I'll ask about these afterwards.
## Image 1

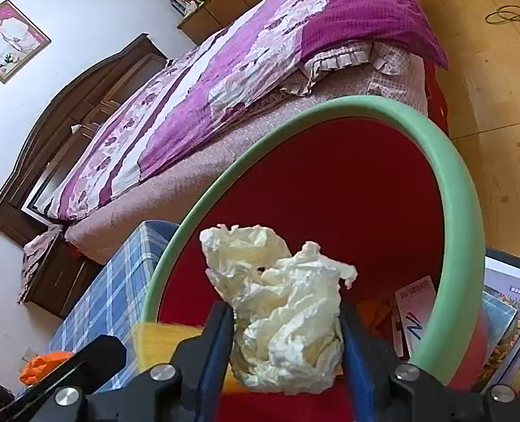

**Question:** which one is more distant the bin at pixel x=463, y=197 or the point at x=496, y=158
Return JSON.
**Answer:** {"result": "point at x=496, y=158"}

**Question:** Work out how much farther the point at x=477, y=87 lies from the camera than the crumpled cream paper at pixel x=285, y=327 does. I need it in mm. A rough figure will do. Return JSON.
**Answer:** {"result_mm": 807}

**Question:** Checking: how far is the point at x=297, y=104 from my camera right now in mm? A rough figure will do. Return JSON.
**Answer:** {"result_mm": 592}

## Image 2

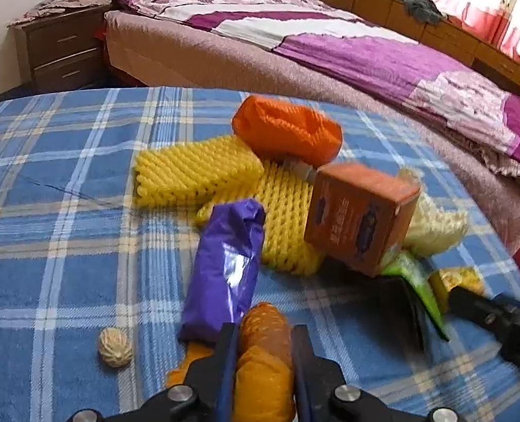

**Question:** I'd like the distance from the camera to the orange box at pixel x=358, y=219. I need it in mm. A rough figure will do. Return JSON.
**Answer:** {"result_mm": 154}

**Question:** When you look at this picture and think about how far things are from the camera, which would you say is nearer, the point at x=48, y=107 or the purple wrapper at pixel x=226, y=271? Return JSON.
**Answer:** {"result": "purple wrapper at pixel x=226, y=271"}

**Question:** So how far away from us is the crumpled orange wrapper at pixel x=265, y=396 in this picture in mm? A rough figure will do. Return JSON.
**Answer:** {"result_mm": 82}

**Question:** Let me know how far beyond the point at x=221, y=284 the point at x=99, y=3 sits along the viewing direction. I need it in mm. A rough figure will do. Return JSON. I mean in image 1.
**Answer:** {"result_mm": 2297}

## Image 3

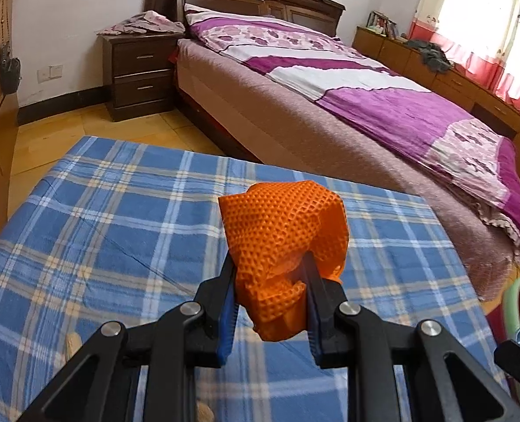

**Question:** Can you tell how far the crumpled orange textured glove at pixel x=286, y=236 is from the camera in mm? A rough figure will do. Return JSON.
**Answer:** {"result_mm": 100}

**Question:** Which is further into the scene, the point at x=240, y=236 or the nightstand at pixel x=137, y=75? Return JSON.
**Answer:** {"result": "nightstand at pixel x=137, y=75"}

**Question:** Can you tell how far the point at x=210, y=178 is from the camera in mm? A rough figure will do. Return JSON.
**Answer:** {"result_mm": 324}

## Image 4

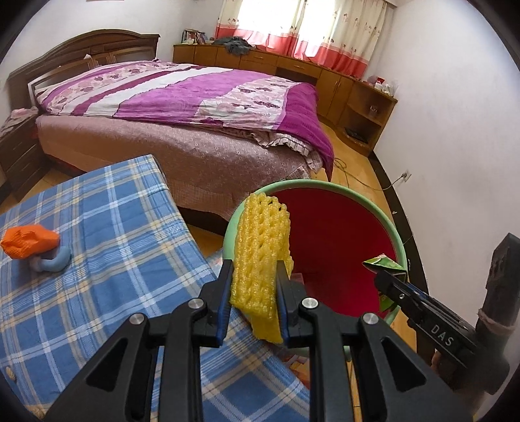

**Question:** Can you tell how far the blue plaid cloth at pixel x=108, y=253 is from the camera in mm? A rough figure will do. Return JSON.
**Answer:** {"result_mm": 179}

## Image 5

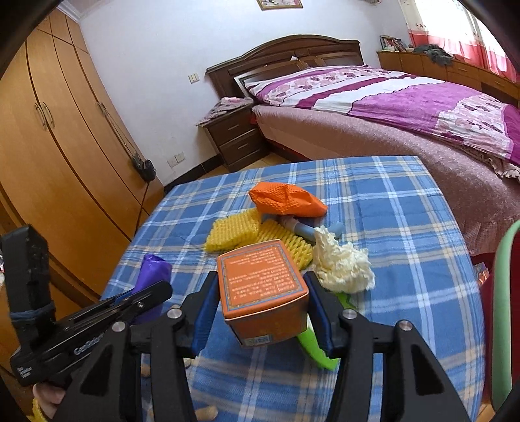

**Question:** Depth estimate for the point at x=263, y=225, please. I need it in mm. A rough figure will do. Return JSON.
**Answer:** {"result_mm": 247}

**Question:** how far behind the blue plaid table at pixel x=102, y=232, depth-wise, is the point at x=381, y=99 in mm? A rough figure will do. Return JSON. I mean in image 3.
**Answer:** {"result_mm": 808}

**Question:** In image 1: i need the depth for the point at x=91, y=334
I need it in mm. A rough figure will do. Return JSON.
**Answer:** {"result_mm": 380}

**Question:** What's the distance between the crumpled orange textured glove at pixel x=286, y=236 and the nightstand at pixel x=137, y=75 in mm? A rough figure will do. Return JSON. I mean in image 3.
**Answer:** {"result_mm": 1580}

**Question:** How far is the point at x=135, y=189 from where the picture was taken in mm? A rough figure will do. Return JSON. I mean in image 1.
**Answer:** {"result_mm": 1080}

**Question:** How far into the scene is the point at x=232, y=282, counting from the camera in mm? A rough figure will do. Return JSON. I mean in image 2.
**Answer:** {"result_mm": 144}

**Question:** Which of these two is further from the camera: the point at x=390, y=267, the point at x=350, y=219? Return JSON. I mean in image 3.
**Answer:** {"result": "point at x=350, y=219"}

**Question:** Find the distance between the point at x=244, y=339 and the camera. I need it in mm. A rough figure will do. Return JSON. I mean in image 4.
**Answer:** {"result_mm": 159}

